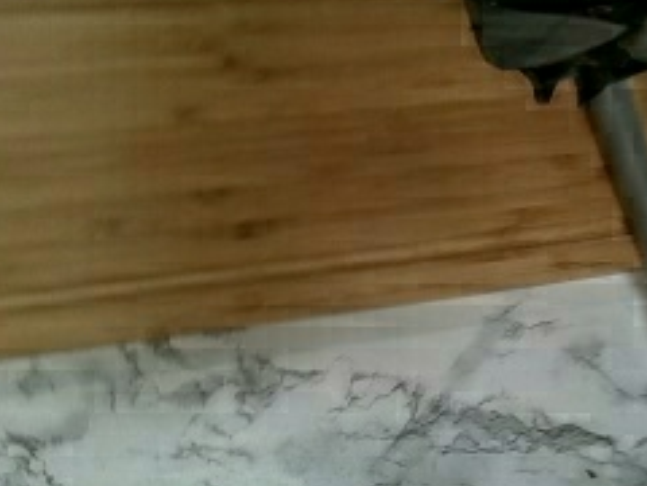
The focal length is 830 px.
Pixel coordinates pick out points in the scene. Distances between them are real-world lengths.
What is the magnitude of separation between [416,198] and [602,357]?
110 mm

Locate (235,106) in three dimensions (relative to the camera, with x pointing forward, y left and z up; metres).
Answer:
(0.347, 0.036, 0.056)

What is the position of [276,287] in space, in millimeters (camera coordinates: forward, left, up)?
(333, 18, -18)

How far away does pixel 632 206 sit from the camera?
34.8 cm

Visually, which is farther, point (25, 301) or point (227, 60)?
point (227, 60)

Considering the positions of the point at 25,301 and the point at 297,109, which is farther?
the point at 297,109

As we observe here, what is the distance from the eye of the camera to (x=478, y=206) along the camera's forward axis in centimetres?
34.9

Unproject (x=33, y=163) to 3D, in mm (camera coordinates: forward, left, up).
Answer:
(333, 110, 31)

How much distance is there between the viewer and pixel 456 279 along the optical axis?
1.114ft

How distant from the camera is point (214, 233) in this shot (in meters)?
0.335

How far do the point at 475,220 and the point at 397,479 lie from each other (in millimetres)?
111

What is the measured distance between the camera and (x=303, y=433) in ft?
1.108

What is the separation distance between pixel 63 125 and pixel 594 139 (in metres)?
0.222

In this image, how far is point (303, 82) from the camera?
353 millimetres

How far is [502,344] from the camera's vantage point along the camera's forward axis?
1.167ft

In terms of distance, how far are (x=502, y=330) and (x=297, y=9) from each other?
0.164 m

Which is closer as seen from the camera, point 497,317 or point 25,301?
point 25,301

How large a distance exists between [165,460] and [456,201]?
0.155 metres

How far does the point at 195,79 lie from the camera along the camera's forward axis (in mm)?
348

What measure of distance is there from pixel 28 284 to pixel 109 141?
62 millimetres

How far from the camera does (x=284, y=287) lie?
1.092 ft
